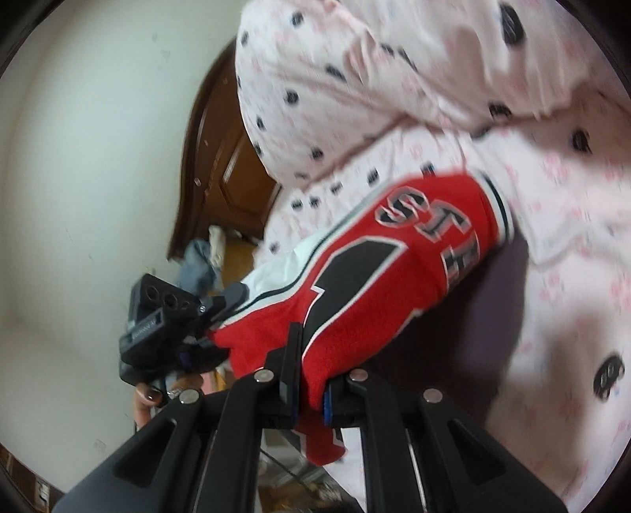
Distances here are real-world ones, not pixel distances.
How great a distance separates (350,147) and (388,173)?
9.1 cm

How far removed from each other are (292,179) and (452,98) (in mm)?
420

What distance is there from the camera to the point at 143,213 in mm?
1109

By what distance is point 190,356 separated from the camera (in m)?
0.179

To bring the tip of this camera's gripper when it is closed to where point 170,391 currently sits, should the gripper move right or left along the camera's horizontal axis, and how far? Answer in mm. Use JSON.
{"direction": "left", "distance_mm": 140}

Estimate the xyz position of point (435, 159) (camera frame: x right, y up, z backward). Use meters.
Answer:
(0.167, 0.139, -0.264)

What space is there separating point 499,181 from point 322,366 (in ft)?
0.786

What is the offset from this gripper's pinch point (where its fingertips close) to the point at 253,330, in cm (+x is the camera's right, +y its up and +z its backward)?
(-3.4, -0.3, -1.2)

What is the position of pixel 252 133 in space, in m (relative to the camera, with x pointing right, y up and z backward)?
(-0.119, 0.281, -0.453)

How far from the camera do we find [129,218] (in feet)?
3.576

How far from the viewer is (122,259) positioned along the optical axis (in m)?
1.170

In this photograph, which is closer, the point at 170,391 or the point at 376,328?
the point at 376,328

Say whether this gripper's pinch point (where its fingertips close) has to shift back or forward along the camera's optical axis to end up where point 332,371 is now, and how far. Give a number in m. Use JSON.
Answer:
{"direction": "back", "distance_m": 0.049}

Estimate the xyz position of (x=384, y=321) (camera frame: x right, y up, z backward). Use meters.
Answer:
(0.032, -0.023, -0.095)

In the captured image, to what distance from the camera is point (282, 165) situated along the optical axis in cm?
49.5

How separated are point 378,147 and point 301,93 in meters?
0.163

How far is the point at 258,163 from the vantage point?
41.70 inches

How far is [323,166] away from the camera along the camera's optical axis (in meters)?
0.469

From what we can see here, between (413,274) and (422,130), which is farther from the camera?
(422,130)

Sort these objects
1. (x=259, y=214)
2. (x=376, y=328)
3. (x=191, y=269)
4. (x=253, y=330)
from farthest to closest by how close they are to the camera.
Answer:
(x=259, y=214) → (x=191, y=269) → (x=253, y=330) → (x=376, y=328)

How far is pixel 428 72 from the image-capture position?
0.472 feet

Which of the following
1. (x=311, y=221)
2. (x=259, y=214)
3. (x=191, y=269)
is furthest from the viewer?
(x=259, y=214)

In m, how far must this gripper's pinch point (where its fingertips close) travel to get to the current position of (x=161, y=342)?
0.120

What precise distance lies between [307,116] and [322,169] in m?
0.150

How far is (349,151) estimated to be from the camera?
1.336 feet

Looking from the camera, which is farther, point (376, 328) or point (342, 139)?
point (342, 139)

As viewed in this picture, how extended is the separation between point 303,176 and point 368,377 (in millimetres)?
499
